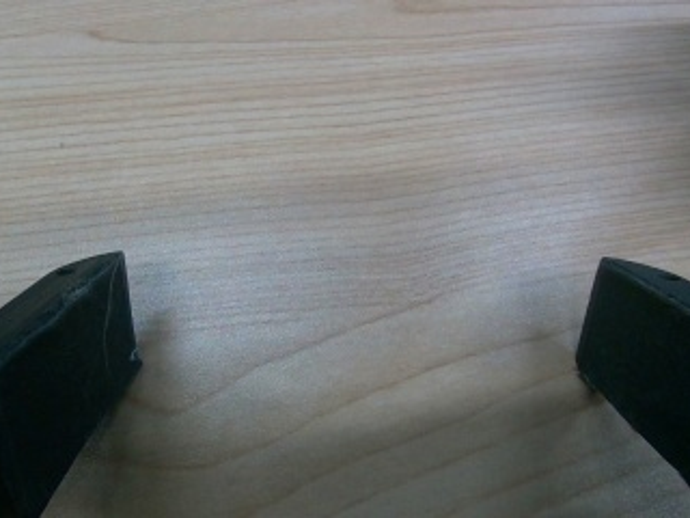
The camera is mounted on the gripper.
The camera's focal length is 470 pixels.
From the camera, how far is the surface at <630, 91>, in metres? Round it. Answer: I'd estimate 0.13 metres.
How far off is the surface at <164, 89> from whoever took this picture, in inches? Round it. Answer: It's about 5 inches away.
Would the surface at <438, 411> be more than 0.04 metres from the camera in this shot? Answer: yes
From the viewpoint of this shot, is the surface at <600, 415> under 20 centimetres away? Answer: yes
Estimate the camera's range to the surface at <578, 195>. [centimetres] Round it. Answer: I'd estimate 12 centimetres.
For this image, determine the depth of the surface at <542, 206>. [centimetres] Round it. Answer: The surface at <542, 206> sits about 12 centimetres away.
